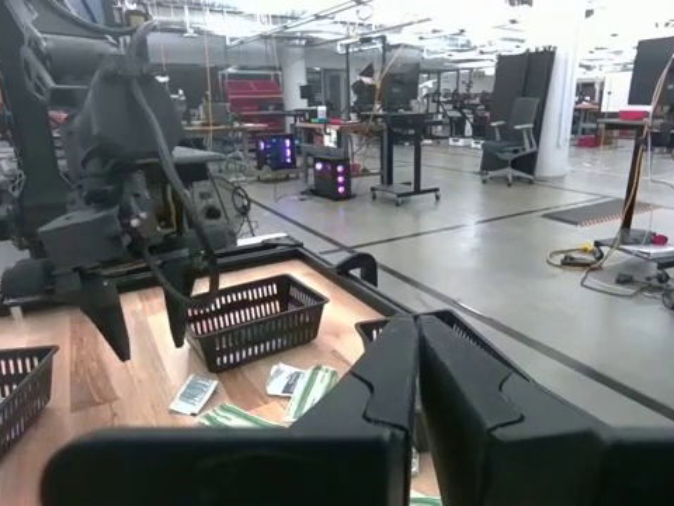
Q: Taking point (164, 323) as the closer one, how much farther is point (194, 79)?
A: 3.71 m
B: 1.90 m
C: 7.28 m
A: A
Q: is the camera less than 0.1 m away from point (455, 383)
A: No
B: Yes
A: B
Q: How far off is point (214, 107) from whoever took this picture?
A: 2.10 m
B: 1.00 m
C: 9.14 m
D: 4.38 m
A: D
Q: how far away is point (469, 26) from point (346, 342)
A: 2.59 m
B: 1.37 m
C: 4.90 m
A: C
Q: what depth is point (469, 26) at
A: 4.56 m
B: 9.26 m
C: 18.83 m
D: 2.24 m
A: A
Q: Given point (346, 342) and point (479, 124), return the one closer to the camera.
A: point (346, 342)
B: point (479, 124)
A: A
